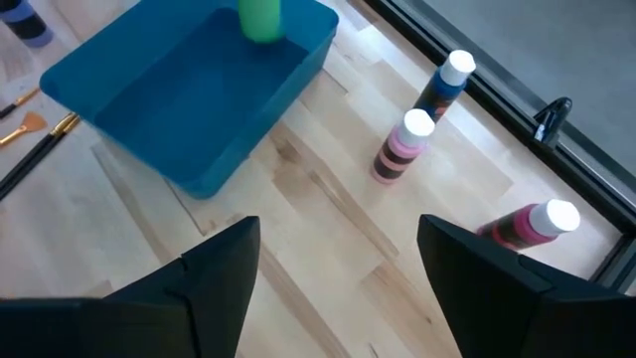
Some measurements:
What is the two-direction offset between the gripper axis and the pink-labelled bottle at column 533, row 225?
right 16.9 cm, down 7.6 cm

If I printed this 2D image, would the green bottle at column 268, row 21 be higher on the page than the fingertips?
yes

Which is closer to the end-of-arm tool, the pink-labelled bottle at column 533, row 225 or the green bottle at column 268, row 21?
pink-labelled bottle

